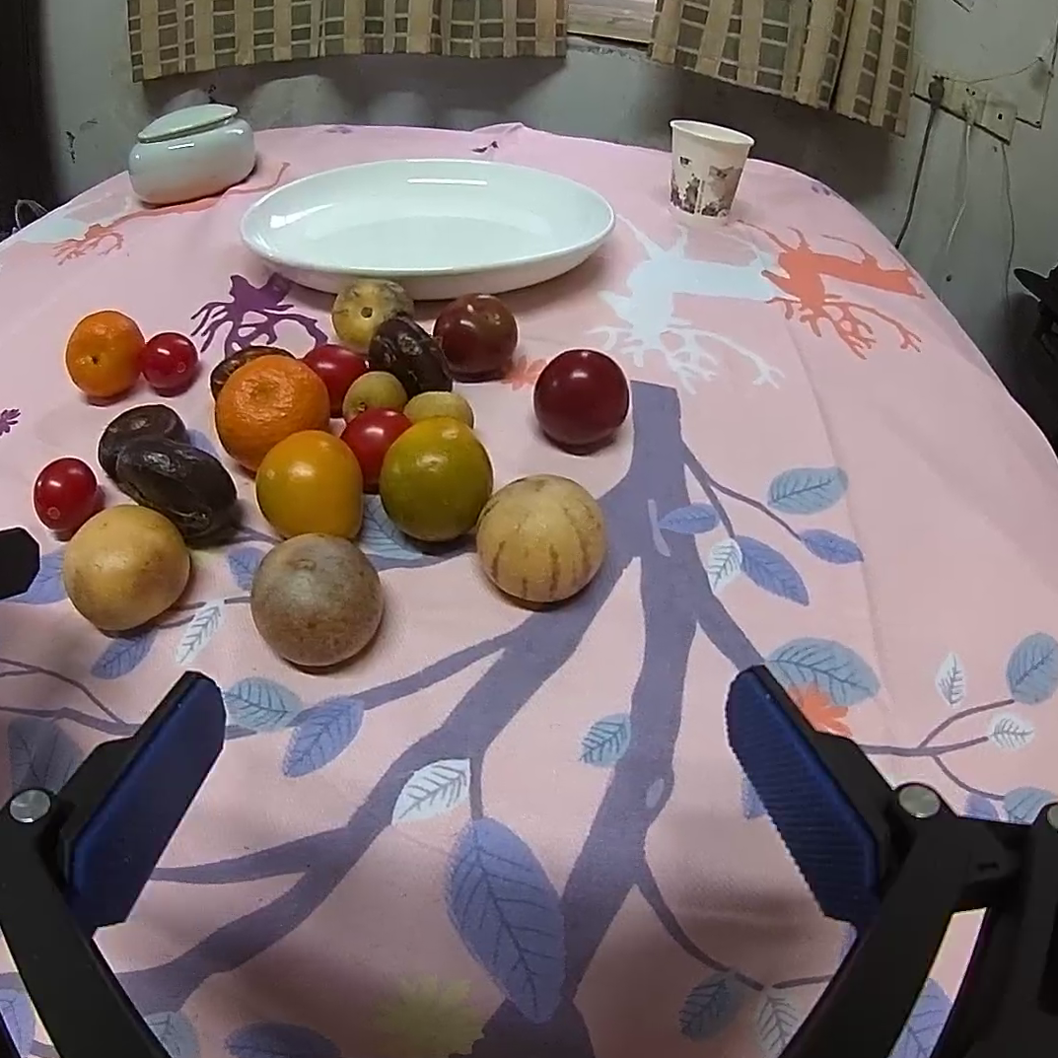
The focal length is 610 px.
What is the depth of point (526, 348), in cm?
30.6
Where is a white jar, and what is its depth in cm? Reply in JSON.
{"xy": [191, 154], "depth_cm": 47.0}
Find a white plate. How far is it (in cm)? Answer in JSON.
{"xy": [449, 229], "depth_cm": 41.2}
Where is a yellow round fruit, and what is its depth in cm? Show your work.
Position in the image: (307, 478)
Edges: (255, 485), (363, 485)
Apparent size = 363 − 255 = 108 px
Physical size ≈ 3.7 cm
Distance from the camera = focal length × physical size / apparent size = 610 × 3.7 / 108 = 20.9 cm
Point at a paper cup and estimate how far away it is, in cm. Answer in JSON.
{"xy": [707, 154], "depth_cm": 40.6}
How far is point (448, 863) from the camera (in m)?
0.136
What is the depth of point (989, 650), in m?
0.168
